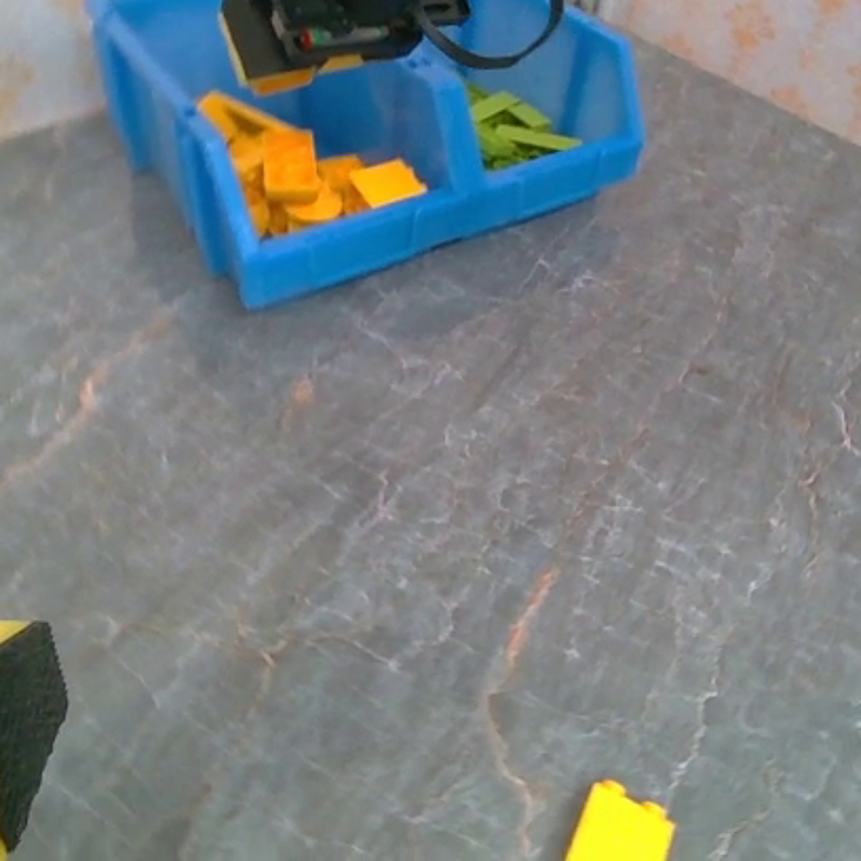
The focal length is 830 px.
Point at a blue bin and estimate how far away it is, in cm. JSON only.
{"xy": [410, 96], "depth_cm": 51.7}
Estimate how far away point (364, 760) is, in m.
0.324
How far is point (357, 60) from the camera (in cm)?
38.7
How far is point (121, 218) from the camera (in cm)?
55.4
